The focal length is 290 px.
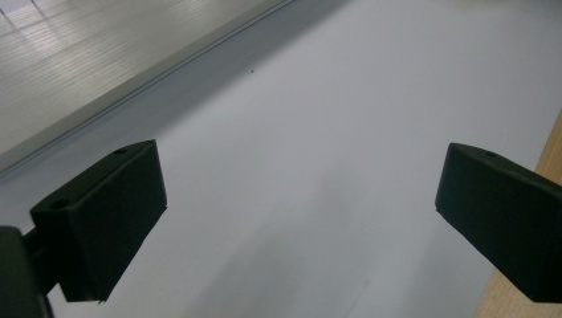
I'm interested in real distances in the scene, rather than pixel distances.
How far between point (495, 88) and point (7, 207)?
33.5cm

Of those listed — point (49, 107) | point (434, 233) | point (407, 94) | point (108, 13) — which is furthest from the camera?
point (108, 13)

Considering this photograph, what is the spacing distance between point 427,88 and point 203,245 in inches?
7.74

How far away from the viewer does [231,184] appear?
0.553 ft

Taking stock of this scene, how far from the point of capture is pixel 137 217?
7.8 centimetres

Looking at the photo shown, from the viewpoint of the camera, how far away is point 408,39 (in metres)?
0.258

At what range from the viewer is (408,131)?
0.640 feet

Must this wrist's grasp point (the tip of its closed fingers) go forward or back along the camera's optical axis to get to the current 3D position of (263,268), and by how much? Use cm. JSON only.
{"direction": "forward", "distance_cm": 3.0}

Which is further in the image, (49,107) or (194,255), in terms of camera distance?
(49,107)

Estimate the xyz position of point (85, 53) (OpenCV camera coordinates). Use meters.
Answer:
(-0.145, -0.079, 0.212)

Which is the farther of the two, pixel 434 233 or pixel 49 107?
pixel 49 107

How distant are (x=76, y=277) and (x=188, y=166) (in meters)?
0.116

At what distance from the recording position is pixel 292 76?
0.734 ft

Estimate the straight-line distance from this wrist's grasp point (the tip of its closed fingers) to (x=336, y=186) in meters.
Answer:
0.064

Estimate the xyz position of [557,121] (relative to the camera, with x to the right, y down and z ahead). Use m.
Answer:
(0.200, -0.028, 0.207)

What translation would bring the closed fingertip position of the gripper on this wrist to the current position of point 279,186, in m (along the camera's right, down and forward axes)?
(-0.011, 0.014, 0.057)

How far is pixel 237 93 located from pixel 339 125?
0.078 m

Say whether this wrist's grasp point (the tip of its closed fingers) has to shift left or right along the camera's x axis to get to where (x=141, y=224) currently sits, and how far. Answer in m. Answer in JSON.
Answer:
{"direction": "left", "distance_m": 0.049}

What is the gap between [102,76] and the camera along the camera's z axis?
0.198 m

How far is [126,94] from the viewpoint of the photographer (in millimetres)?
200

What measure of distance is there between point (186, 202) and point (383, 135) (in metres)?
0.132

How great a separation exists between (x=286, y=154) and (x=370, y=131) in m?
0.060

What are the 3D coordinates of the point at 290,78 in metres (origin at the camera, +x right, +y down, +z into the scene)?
(0.008, -0.062, 0.222)

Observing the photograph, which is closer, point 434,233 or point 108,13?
point 434,233

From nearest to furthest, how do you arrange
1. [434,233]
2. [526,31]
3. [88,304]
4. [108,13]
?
1. [88,304]
2. [434,233]
3. [108,13]
4. [526,31]

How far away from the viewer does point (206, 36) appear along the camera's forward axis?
0.746 feet

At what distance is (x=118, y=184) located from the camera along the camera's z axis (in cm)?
7.2
